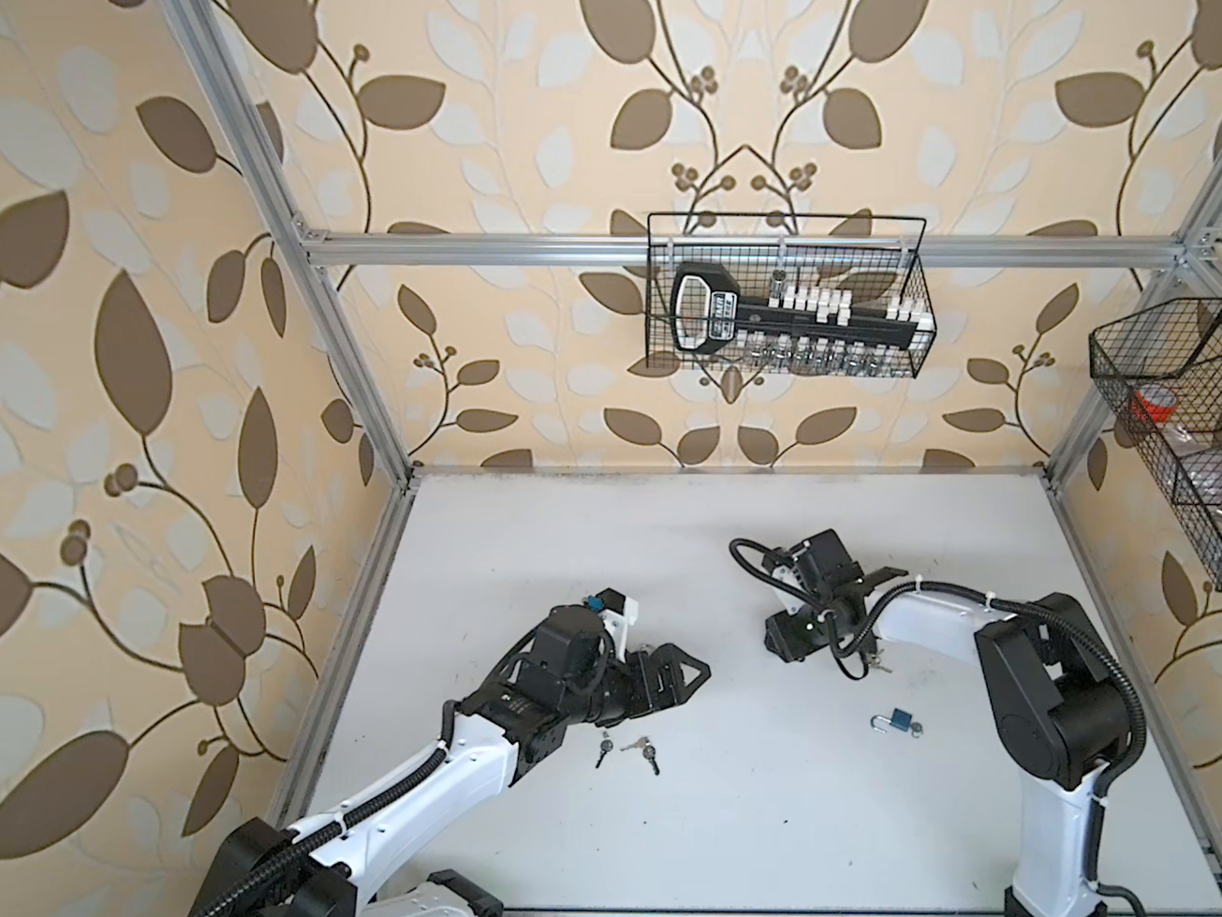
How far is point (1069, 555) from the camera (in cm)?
111.2
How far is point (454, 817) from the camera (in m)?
0.542
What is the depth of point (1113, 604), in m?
1.107
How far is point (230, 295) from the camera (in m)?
0.835
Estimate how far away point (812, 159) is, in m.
0.866
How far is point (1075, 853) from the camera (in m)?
0.593
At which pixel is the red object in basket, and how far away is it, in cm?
(1155, 402), 90.0 cm
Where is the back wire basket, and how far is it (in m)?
(780, 295), 0.834 m
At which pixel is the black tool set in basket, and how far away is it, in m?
(709, 311), 0.860 m
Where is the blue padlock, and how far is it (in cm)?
(896, 721), 92.7 cm
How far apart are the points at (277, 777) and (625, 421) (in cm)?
73.8
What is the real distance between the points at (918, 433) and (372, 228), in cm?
90.5
